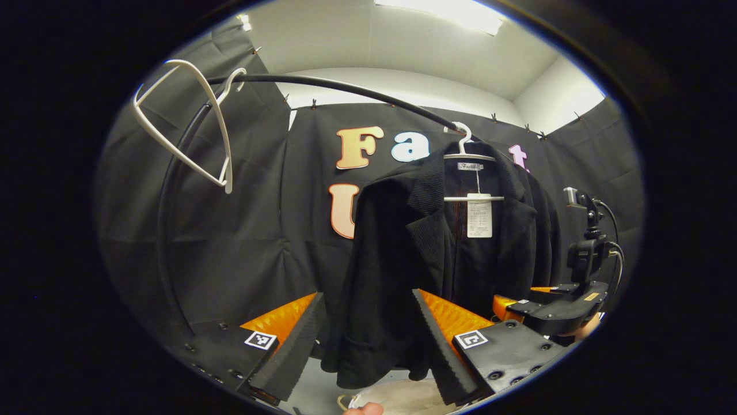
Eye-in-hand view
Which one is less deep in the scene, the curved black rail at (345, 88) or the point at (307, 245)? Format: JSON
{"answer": "curved black rail at (345, 88)"}
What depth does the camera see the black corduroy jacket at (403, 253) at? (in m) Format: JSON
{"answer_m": 0.303}
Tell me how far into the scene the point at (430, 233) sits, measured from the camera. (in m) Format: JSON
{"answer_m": 0.269}
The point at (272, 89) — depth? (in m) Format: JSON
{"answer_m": 0.729}
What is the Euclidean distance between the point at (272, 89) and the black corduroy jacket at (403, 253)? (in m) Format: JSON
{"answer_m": 1.131}
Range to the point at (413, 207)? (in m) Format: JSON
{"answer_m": 0.293}
